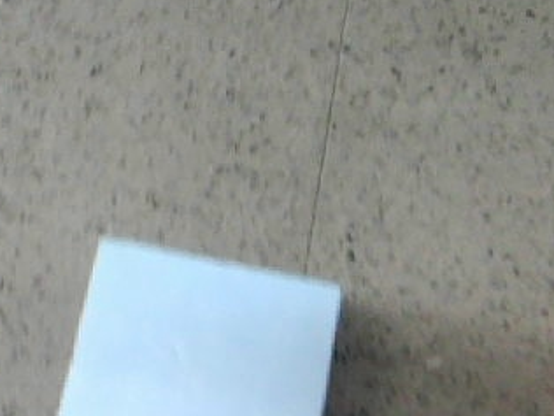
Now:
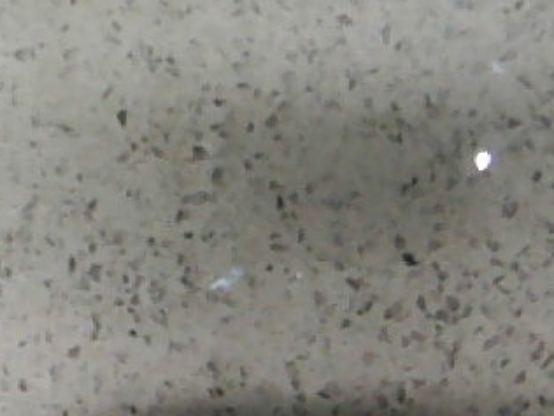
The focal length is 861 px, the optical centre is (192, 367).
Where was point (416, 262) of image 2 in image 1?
out of view
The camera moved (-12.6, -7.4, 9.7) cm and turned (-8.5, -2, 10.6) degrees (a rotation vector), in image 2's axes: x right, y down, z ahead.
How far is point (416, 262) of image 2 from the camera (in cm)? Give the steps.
Match in image 1: out of view, so can't triangulate
Depth by eye ≈ 16.2 cm
